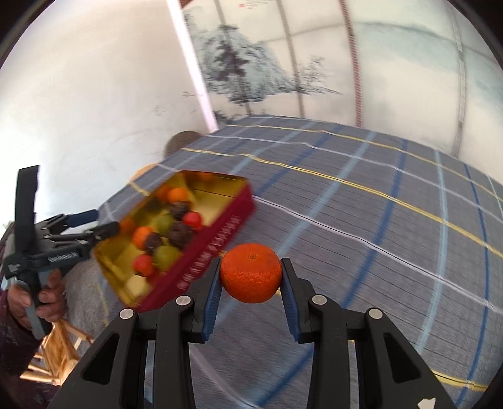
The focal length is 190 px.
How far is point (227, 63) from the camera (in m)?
1.185
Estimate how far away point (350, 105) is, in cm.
72.7
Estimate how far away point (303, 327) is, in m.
0.064
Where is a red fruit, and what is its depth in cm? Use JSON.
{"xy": [144, 263], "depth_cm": 23.2}
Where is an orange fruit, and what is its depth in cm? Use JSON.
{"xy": [250, 269], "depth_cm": 10.1}
